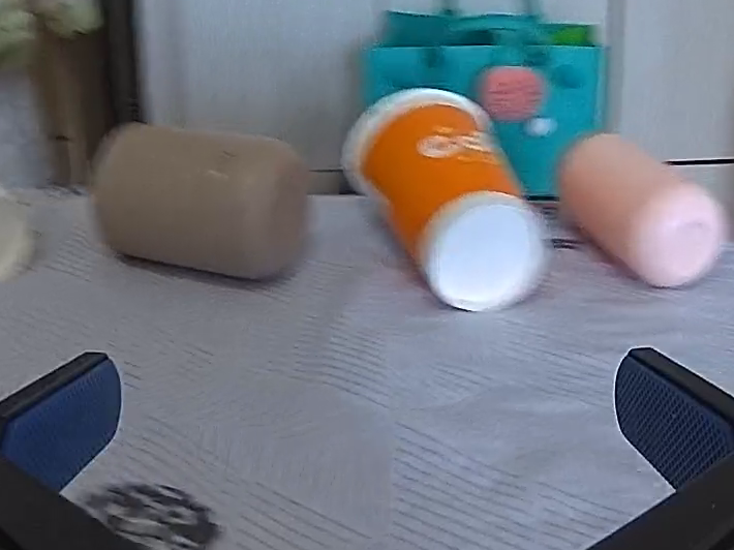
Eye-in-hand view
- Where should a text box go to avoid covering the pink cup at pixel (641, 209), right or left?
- Left
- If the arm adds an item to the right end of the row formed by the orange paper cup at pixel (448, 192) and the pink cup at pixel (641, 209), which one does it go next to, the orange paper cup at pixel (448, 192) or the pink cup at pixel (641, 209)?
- The pink cup
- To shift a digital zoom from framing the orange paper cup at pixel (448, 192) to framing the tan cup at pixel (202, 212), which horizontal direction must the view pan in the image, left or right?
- Left
